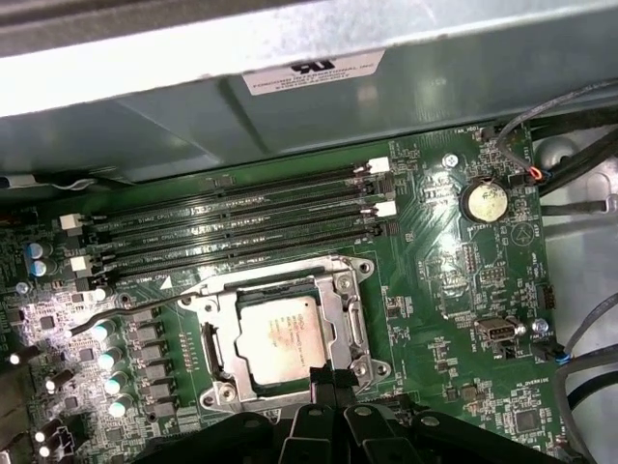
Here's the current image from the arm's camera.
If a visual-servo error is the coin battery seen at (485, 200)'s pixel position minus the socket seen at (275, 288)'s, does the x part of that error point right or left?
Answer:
Right
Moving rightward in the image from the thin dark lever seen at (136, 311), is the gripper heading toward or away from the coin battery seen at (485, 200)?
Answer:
Toward
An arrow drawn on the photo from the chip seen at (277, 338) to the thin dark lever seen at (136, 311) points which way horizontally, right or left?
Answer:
Left
